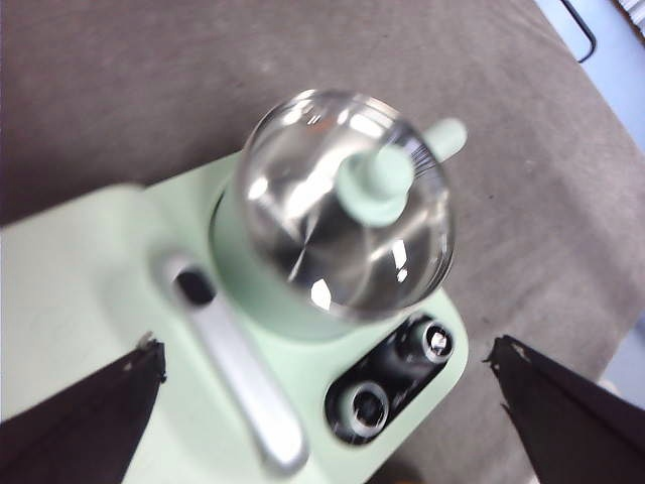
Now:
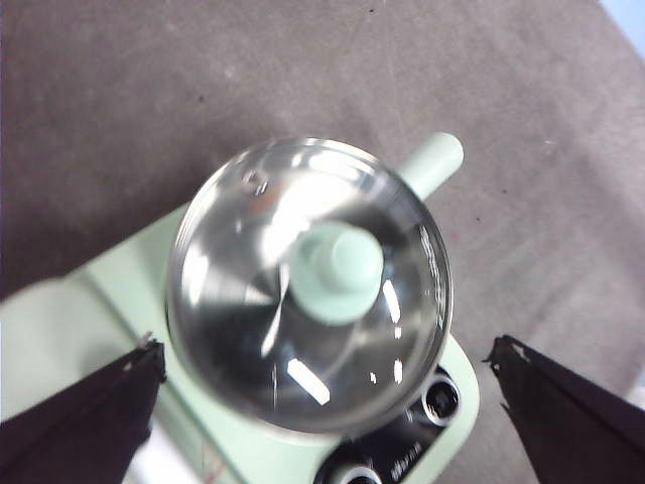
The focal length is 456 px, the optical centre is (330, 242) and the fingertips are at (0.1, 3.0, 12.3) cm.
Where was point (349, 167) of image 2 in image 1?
[381, 128]
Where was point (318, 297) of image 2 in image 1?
[360, 201]
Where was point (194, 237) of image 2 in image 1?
[260, 148]
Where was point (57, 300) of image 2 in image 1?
[135, 205]
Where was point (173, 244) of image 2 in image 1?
[244, 148]
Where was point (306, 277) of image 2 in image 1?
[351, 183]
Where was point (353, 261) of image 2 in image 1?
[392, 167]
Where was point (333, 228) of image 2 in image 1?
[373, 150]
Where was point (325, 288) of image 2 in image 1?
[365, 192]
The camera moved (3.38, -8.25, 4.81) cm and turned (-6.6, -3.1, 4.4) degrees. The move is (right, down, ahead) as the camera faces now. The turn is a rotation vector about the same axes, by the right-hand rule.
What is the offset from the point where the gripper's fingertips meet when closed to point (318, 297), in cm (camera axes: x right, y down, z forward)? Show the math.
In image 1: (360, 201)
Lens distortion: small
Corrected for the turn = (360, 201) rotated by (6.6, 3.1, -4.4) degrees = (380, 144)
Parallax in y = 144 − 297 = -153 px
Pixels from centre = 144 − 242 = -98 px
Depth = (focal length × move down − pixels from centre × move ahead) ÷ parallax = (456 × (-8.25) − (-98) × 4.81) ÷ (-153) = (-3762 − (-471.38)) ÷ (-153) = -3290.62 ÷ (-153) = 21.5 cm
Right of the camera = (x − centre x) × depth ÷ focal length = (318 − 330) × 21.5 ÷ 456 = -0.6 cm
Down from the camera = (y − centre y) × depth ÷ focal length = (297 − 242) × 21.5 ÷ 456 = 2.6 cm
Offset = (right, down, depth) − fingertips = (-0.6, 2.6, 21.5) − (0.1, 3.0, 12.3) = (-0.7, -0.4, 9.2) cm
Between the fingers? no
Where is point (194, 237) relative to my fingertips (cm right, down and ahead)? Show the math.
In image 1: (260, 148)
Lens distortion: small
Corrected for the turn = (260, 148) rotated by (6.6, 3.1, -4.4) degrees = (274, 98)
Parallax in y = 98 − 237 = -139 px
Pixels from centre = 98 − 242 = -144 px
Depth = (focal length × move down − pixels from centre × move ahead) ÷ parallax = (456 × (-8.25) − (-144) × 4.81) ÷ (-139) = (-3762 − (-692.64)) ÷ (-139) = -3069.36 ÷ (-139) = 22.1 cm
Right of the camera = (x − centre x) × depth ÷ focal length = (194 − 330) × 22.1 ÷ 456 = -6.6 cm
Down from the camera = (y − centre y) × depth ÷ focal length = (237 − 242) × 22.1 ÷ 456 = -0.2 cm
Offset = (right, down, depth) − fingertips = (-6.6, -0.2, 22.1) − (0.1, 3.0, 12.3) = (-6.7, -3.2, 9.8) cm
Between the fingers? no
